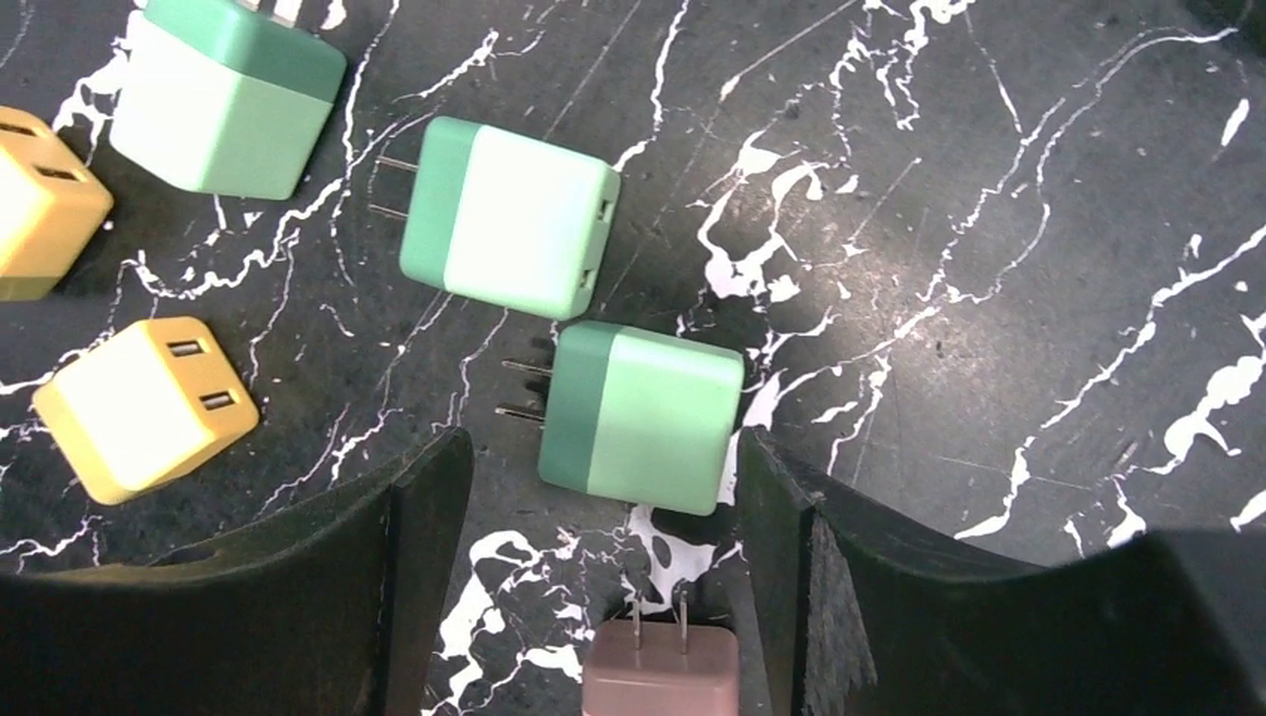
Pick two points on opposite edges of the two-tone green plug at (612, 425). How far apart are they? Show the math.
Physical size ≈ 4.2 cm
Endpoints: (598, 496), (632, 328)
Size in the image = √((632 - 598)² + (496 - 328)²) = 171 px
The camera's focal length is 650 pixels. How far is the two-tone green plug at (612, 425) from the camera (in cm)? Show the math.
Distance = focal length × physical size / size in the image = 650 × 4.2 / 171 = 16.0 cm
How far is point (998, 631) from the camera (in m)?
0.049
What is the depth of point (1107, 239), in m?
0.156
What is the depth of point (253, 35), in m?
0.147
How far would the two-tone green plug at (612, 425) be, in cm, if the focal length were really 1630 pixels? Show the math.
Distance = focal length × physical size / size in the image = 1630 × 4.2 / 171 = 40.0 cm
